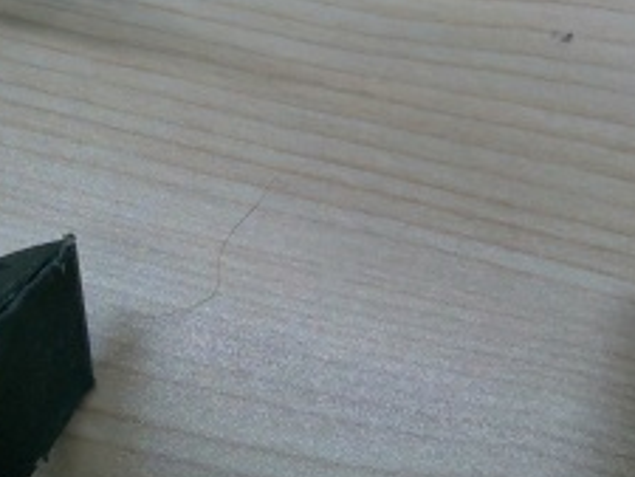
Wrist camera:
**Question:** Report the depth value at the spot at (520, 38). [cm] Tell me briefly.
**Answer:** The spot at (520, 38) lies at roughly 12.4 cm from the camera.

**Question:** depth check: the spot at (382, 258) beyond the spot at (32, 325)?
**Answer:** yes

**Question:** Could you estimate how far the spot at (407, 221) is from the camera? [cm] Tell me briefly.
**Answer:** The spot at (407, 221) lies at roughly 10.7 cm from the camera.

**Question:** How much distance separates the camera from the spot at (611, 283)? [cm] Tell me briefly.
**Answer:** The distance between the lens and the spot at (611, 283) is 10.1 cm.

